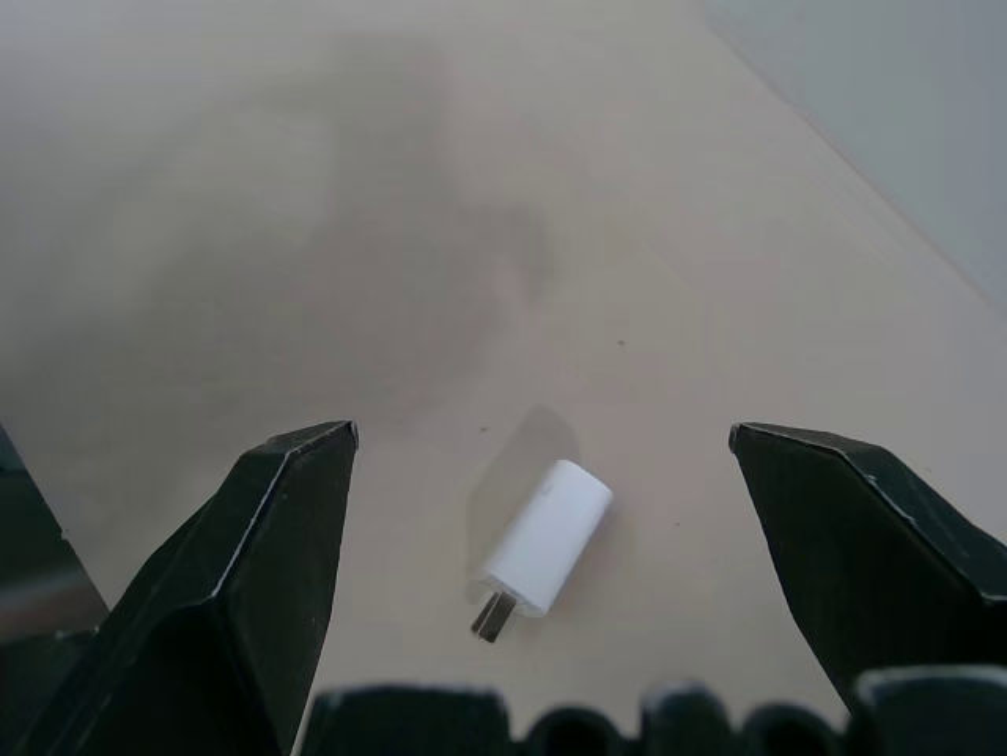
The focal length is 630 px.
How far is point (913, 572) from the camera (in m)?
0.06
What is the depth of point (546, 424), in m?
0.24
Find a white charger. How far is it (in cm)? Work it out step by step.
Position in the image: (537, 555)
Endpoints: (483, 639), (590, 474)
Span in pixels = √((590 - 483)² + (639 - 474)²) = 197 px
Physical span ≈ 5.9 cm
Distance from the camera = focal length · physical span / span in pixels = 630 · 5.9 / 197 = 18.9 cm
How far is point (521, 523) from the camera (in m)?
0.19
